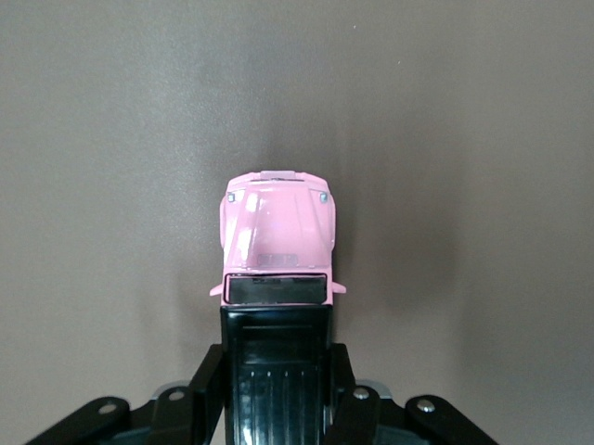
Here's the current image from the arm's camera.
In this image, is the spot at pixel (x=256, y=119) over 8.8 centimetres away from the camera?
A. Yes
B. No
A.
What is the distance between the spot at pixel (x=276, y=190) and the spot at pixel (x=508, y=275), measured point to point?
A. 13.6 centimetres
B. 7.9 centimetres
A.
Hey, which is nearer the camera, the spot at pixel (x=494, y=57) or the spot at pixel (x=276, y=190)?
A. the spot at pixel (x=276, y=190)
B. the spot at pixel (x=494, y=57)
A.
